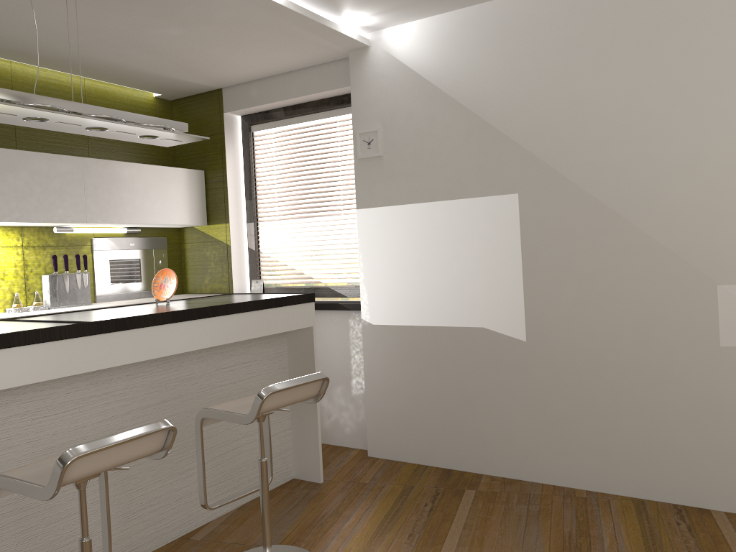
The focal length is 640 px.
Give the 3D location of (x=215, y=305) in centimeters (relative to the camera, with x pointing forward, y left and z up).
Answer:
(320, 77, -15)

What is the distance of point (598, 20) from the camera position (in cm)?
332

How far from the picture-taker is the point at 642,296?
3.28 m

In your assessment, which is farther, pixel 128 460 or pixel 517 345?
pixel 517 345

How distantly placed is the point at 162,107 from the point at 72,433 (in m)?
3.19

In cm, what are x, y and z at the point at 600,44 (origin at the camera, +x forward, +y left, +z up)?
(332, -121, 121)

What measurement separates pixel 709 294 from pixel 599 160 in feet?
2.84

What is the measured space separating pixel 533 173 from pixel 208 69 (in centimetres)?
235

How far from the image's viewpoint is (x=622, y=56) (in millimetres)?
3270

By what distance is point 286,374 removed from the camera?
386 centimetres

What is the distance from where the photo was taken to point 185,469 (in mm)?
3181

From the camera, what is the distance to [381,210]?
408 centimetres

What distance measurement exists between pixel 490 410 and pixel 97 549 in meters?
2.18

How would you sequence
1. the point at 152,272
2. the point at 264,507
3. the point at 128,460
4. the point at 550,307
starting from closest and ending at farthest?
the point at 128,460
the point at 264,507
the point at 550,307
the point at 152,272

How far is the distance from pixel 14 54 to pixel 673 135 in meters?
3.82

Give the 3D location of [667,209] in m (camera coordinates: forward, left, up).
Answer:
(3.20, -1.50, 0.33)

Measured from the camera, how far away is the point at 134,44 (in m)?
3.82

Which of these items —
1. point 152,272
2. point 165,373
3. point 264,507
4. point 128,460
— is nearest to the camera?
point 128,460

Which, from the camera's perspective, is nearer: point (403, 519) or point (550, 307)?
point (403, 519)

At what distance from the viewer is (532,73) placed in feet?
11.5

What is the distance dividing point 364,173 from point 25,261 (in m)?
2.28

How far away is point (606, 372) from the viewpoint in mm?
3402

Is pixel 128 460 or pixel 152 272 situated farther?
pixel 152 272
